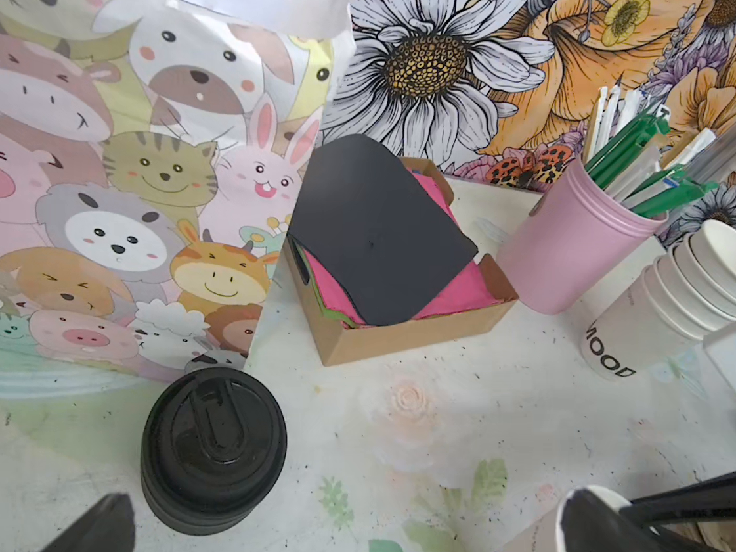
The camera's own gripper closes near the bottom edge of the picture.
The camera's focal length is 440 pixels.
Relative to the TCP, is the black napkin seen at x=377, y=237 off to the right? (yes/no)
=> yes
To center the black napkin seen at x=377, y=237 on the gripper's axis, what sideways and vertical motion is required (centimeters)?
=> 2.4 cm to the right; 8.0 cm down
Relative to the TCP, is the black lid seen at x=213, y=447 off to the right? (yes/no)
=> no
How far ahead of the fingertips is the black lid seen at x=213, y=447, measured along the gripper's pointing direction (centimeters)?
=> 12.5 cm
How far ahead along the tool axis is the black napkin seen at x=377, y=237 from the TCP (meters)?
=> 0.337 m
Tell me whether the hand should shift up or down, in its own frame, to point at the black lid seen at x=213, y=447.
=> down
